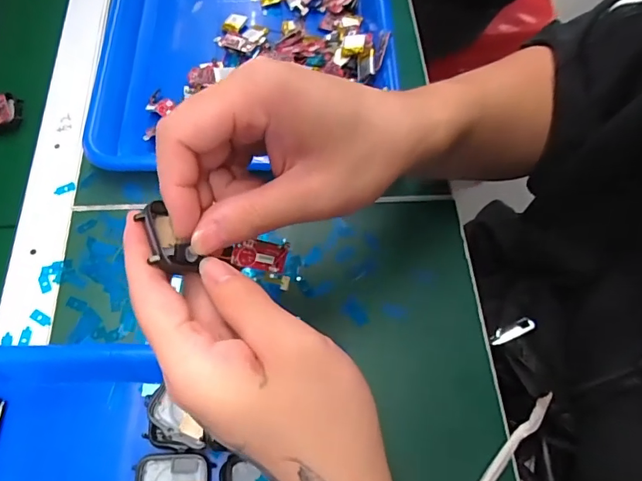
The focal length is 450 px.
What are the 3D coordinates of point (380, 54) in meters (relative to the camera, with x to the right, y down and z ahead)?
(0.046, -0.153, 0.386)

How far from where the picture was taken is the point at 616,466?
1.003ft

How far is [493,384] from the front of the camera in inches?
12.37

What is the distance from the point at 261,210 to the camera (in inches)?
7.62

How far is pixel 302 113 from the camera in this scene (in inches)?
7.29

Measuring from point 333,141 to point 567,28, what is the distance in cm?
22.8

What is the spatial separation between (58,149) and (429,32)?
637 millimetres

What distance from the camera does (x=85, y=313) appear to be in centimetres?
29.9

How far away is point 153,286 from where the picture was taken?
0.579ft

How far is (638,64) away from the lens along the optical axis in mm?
281

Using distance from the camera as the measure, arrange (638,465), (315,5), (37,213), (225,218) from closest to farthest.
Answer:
(225,218), (638,465), (37,213), (315,5)

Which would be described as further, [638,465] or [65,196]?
[65,196]

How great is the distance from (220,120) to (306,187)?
45 mm

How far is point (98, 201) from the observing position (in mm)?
340

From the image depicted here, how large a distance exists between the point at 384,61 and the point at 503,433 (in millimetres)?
290

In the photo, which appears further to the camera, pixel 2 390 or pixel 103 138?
pixel 103 138

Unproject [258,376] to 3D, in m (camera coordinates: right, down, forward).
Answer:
(-0.024, 0.050, 0.164)

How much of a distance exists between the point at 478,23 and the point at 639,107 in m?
0.584

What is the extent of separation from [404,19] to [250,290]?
0.374 m

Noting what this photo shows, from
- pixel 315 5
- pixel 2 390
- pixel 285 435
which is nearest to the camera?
pixel 285 435

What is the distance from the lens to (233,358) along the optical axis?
0.166 meters

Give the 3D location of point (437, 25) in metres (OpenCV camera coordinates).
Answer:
(0.180, -0.347, 0.772)
